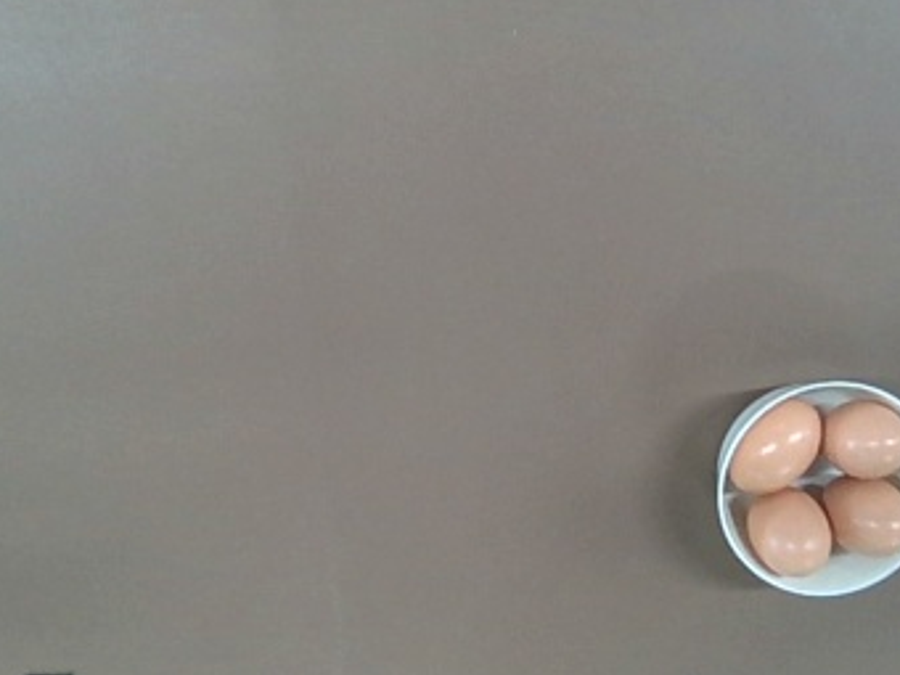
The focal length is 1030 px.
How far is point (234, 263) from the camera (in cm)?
56.1
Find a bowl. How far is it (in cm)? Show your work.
Position in the image: (851, 575)
Edge pixels: (829, 382), (829, 596)
Size in pixels = 596 - 382 = 214 px
Real size ≈ 11.5 cm
Depth = focal length · real size / size in pixels = 1030 · 11.5 / 214 = 55.4 cm
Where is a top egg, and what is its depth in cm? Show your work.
Position in the image: (866, 438)
Edge pixels: (868, 401), (868, 477)
Size in pixels = 477 - 401 = 76 px
Real size ≈ 4.0 cm
Depth = focal length · real size / size in pixels = 1030 · 4.0 / 76 = 54.2 cm
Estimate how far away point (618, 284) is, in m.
0.564
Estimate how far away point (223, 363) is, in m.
0.571
